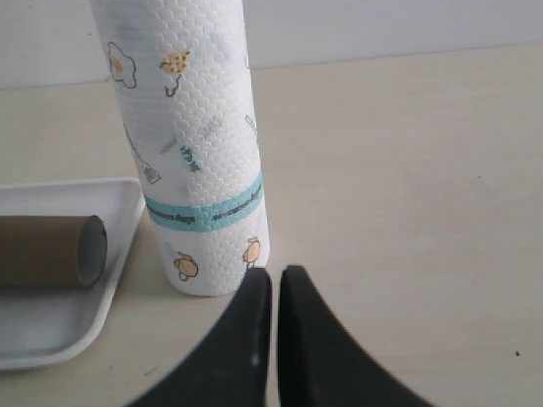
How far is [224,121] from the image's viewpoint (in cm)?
27.7

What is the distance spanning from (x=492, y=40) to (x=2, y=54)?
0.661 metres

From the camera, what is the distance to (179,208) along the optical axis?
0.305 m

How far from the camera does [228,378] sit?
7.2 centimetres

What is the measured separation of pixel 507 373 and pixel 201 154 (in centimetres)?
21.8

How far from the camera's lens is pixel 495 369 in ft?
0.957

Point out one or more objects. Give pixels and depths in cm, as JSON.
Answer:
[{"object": "roll", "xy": [187, 122], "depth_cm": 26.8}]

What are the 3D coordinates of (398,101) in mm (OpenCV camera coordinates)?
(148, -118, 558)

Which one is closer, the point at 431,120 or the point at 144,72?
the point at 144,72

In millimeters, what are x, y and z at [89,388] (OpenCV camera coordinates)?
(-111, 112, 308)

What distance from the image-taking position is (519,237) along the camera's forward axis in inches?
14.62

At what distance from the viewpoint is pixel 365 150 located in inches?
19.11

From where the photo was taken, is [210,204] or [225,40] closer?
[225,40]

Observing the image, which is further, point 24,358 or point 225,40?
point 24,358

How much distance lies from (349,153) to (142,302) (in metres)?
0.244

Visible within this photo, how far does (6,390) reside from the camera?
12.29 inches

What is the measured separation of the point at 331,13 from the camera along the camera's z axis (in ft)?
2.039

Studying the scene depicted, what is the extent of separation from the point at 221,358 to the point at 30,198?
1.458ft
